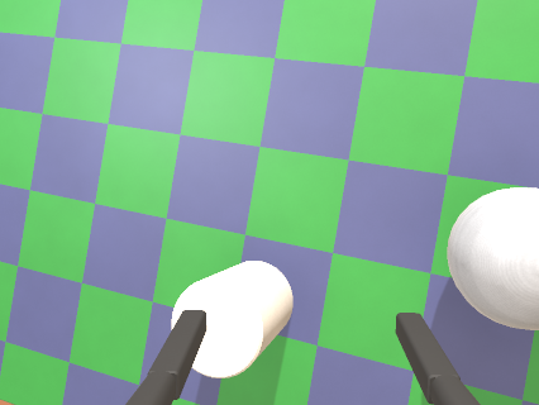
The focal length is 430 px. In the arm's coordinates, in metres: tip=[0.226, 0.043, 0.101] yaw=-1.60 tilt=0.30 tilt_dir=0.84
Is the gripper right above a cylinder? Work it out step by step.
Cylinder: pixel (237, 315)
Where the gripper would land: (336, 276)
Offset right in the image ≈ -0.040 m
Offset up in the image ≈ -0.009 m
Image right, in the arm's axes = (cos(yaw), sin(yaw)) = (cos(-1.60), sin(-1.60)) = (-0.029, -1.000)
Image up, in the arm's axes = (-sin(yaw), cos(yaw)) = (1.000, -0.029)
Move = offset right * image right + offset up * image up = -0.040 * (-0.029, -1.000) + (-0.009) * (1.000, -0.029) = (-0.008, 0.040) m
Target = tip + move = (0.226, 0.043) + (-0.008, 0.040) = (0.218, 0.083) m
Length of the move = sqrt((-0.008)^2 + 0.040^2) = 0.041 m
Lined up (within 0.02 m)? 0.041 >= 0.02, so no
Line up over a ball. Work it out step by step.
Ball: pixel (528, 258)
Where the gripper would land: (336, 276)
Offset right in the image ≈ 0.087 m
Offset up in the image ≈ 0.024 m
Image right, in the arm's axes = (cos(yaw), sin(yaw)) = (cos(-1.60), sin(-1.60)) = (-0.029, -1.000)
Image up, in the arm's axes = (-sin(yaw), cos(yaw)) = (1.000, -0.029)
Move = offset right * image right + offset up * image up = 0.087 * (-0.029, -1.000) + 0.024 * (1.000, -0.029) = (0.021, -0.088) m
Target = tip + move = (0.226, 0.043) + (0.021, -0.088) = (0.247, -0.045) m
Length of the move = sqrt(0.021^2 + (-0.088)^2) = 0.090 m
Lined up already (within 0.02 m)? 0.090 >= 0.02, so no
